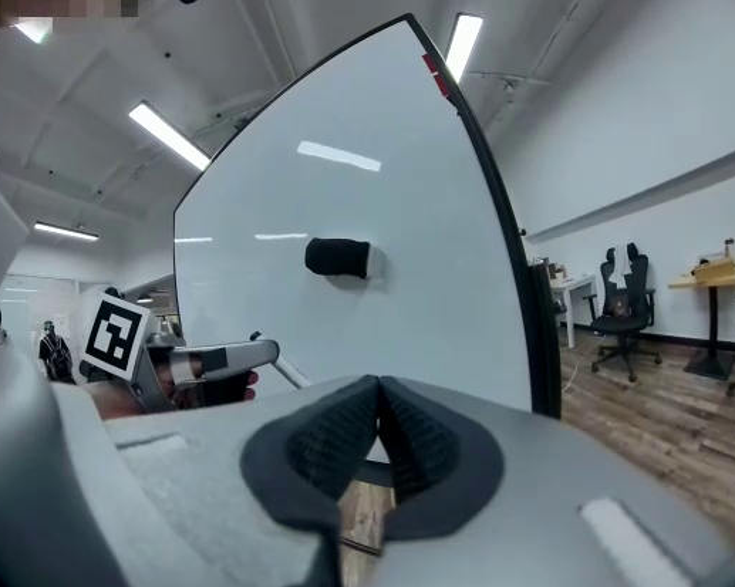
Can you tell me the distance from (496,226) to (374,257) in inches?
7.20

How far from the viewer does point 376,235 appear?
1.069ft

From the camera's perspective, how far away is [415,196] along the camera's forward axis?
0.290m

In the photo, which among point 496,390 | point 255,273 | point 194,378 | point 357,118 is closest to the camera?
point 194,378

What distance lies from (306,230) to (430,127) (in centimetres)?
28.3

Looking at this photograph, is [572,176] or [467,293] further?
[572,176]

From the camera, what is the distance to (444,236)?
0.278 m

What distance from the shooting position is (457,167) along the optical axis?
257 mm

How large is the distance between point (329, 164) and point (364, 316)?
0.286 m

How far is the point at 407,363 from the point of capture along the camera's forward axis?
321 mm

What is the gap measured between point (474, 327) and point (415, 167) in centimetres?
24.9

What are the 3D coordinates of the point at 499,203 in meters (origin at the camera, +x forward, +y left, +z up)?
(0.236, -0.173, 0.115)

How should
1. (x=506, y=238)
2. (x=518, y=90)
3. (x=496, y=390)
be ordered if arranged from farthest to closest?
(x=518, y=90)
(x=496, y=390)
(x=506, y=238)

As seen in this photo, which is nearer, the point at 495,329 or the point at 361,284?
the point at 495,329

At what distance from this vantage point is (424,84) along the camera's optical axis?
0.256 metres

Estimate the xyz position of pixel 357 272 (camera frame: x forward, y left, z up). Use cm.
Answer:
(31.6, 1.5, 3.1)

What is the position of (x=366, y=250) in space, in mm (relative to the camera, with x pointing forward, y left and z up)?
(305, 2, 61)

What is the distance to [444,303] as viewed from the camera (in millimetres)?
288

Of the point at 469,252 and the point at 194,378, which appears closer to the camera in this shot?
the point at 194,378

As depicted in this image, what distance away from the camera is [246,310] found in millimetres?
506

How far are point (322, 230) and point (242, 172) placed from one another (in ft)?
1.180

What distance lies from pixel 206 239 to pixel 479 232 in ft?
2.532

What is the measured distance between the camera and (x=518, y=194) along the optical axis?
8.532 feet
